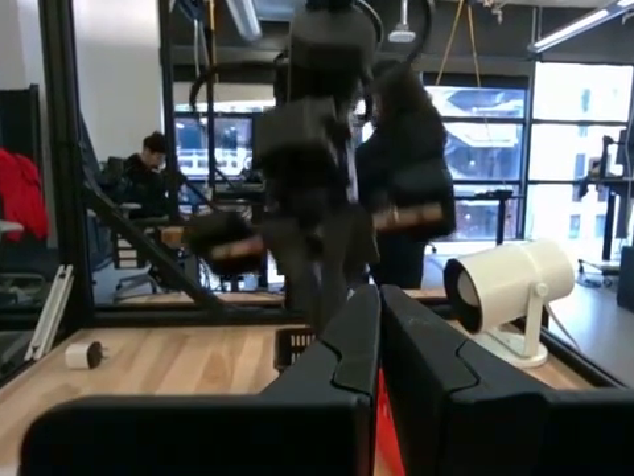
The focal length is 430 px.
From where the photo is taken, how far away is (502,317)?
55.9 cm

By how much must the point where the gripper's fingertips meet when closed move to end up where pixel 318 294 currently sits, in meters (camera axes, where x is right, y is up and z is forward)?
(-0.016, -0.017, 0.157)

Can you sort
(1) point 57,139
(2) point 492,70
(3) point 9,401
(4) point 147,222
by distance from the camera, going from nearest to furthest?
1. (3) point 9,401
2. (1) point 57,139
3. (4) point 147,222
4. (2) point 492,70

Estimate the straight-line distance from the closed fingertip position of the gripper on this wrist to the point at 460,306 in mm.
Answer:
547

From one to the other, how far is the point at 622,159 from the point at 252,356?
3.959m

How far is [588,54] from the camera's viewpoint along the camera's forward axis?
4.033 metres

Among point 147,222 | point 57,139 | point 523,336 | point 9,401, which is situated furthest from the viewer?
point 147,222

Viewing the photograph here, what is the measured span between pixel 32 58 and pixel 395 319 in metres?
4.233

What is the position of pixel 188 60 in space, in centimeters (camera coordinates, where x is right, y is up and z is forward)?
(-106.8, 148.5, 364.5)

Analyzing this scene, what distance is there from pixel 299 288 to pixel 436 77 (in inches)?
169.87

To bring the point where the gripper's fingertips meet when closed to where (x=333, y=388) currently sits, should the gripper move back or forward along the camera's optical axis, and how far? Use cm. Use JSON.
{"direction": "back", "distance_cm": 4.9}

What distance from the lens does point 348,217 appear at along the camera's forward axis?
0.274m

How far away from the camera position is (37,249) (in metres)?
2.504

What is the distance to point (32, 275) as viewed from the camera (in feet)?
8.114

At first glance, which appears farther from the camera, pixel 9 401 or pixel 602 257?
pixel 602 257

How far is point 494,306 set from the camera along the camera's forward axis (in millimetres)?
549

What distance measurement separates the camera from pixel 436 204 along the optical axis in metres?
0.275

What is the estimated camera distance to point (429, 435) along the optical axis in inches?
2.63

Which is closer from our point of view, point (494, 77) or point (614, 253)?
point (614, 253)

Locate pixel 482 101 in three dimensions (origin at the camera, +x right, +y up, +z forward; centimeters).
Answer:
(166.1, 136.7, 418.1)

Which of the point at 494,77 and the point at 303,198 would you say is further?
the point at 494,77

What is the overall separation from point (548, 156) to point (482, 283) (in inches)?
171.96

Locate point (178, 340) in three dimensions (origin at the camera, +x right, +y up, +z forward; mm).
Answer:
(-211, -157, 677)

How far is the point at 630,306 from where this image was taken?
115.23 inches

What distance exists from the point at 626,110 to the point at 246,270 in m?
5.159

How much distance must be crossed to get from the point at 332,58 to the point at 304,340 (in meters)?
0.394

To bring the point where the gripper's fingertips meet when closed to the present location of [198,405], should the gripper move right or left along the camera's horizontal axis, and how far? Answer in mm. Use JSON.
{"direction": "left", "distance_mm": 27}
